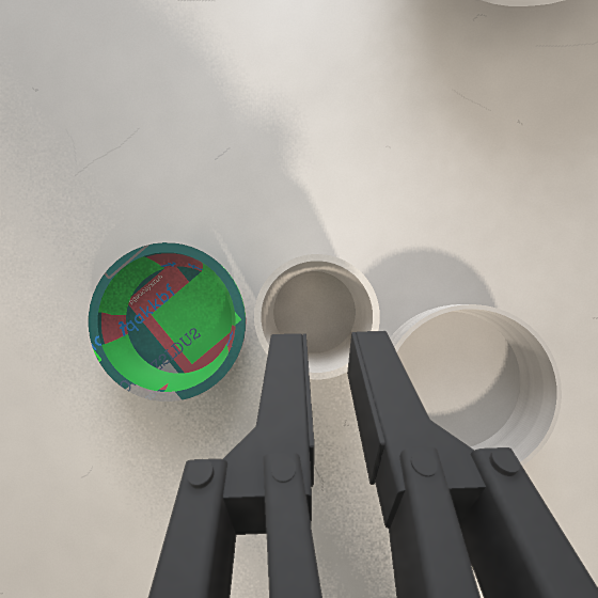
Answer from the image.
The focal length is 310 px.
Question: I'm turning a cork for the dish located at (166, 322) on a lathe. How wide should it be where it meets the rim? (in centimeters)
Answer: 6.3 cm.

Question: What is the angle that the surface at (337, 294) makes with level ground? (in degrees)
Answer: 0°.

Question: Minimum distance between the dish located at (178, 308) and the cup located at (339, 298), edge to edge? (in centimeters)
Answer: 0.9 cm.

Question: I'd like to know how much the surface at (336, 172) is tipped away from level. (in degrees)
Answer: 0°.

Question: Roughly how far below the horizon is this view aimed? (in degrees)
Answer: 88°.

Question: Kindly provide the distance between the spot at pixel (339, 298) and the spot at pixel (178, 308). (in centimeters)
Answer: 7.9 cm.

